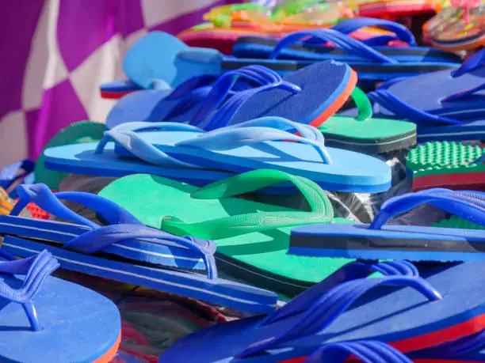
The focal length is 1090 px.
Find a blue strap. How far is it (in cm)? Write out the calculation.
Pixel: (110, 215)
Opposite edges: (18, 193), (213, 259)
Size in pixels = sqrt((213 - 18)^2 + (259 - 193)^2) = 206 px
Physical size: about 14.5 cm
Distance = focal length * physical size / size in pixels = 1090 * 14.5 / 206 = 76.7 cm
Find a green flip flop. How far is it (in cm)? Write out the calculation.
Pixel: (235, 224)
Opposite edges: (112, 183), (349, 259)
Size in pixels = sqrt((349 - 112)^2 + (259 - 183)^2) = 249 px
Physical size: about 18.2 cm
Distance = focal length * physical size / size in pixels = 1090 * 18.2 / 249 = 79.7 cm
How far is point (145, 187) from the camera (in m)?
0.86
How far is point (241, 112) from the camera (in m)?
1.03
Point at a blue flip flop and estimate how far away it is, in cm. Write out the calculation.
Pixel: (232, 153)
Opposite edges: (47, 150), (389, 169)
Size in pixels = sqrt((389 - 47)^2 + (169 - 150)^2) = 343 px
Physical size: about 27.9 cm
Distance = focal length * physical size / size in pixels = 1090 * 27.9 / 343 = 88.7 cm
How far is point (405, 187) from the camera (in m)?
0.94
